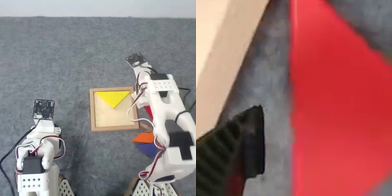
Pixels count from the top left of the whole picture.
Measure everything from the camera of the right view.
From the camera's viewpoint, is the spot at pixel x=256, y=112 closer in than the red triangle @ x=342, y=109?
Yes
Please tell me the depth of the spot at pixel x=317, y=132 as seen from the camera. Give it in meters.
The depth is 0.139 m.
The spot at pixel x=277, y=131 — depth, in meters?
Depth: 0.146 m.
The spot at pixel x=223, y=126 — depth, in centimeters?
11.1 cm.
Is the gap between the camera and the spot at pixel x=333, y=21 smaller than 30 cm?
Yes
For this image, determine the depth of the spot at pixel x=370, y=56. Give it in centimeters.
It's about 13.1 cm away.
